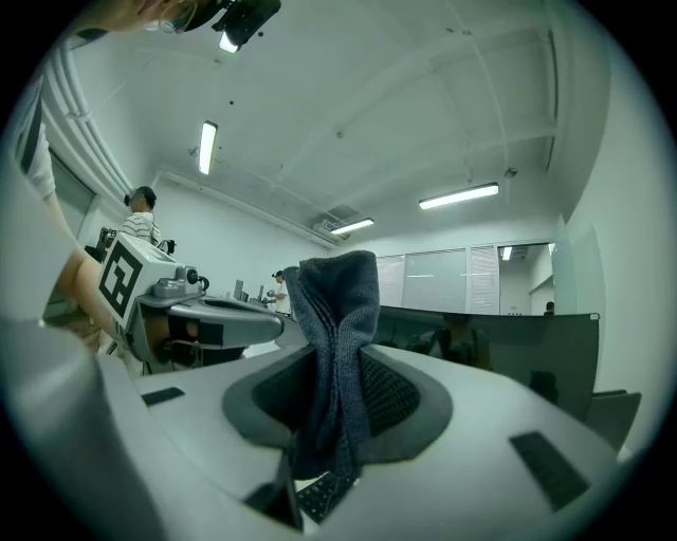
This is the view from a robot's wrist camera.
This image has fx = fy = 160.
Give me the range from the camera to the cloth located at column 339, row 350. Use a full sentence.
In this image, the depth of the cloth located at column 339, row 350 is roughly 9 cm.
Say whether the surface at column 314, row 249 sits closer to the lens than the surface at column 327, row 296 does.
No.
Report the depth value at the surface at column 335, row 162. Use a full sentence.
The depth of the surface at column 335, row 162 is 259 cm.
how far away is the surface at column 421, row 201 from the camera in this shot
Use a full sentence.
From the viewpoint of this photo, the surface at column 421, row 201 is 223 cm away.
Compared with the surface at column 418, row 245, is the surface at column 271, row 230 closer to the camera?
No.
